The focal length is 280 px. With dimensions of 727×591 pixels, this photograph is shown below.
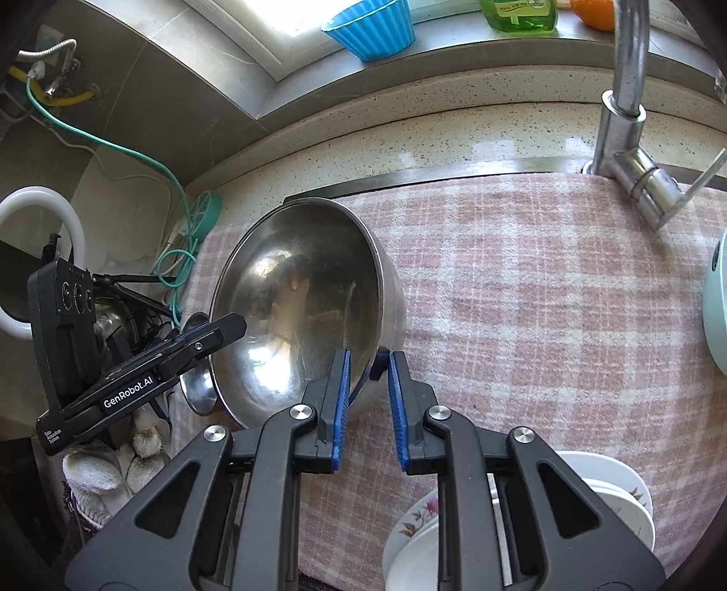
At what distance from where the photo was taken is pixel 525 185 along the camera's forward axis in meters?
0.192

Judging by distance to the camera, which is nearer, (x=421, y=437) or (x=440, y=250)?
(x=421, y=437)

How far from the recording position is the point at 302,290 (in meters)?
0.187

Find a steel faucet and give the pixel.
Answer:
[627,105]

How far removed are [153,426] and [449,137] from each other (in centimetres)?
67.7

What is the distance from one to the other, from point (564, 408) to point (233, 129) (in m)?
0.555

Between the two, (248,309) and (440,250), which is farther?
(440,250)

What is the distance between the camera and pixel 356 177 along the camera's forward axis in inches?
13.03

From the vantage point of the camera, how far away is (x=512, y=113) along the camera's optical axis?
0.247 meters

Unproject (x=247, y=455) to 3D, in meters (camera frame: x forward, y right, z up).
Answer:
(0.065, -0.034, -0.048)

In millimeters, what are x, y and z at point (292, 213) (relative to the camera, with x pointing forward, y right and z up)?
(172, -47, 48)

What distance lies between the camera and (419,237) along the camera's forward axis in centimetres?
22.9

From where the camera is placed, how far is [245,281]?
19.4cm

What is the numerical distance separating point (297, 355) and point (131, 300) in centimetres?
46.8

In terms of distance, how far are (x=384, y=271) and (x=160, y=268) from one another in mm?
567

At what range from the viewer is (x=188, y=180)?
54.8 centimetres

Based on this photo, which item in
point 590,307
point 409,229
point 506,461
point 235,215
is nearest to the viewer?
point 506,461

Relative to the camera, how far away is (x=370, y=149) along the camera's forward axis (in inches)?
13.19
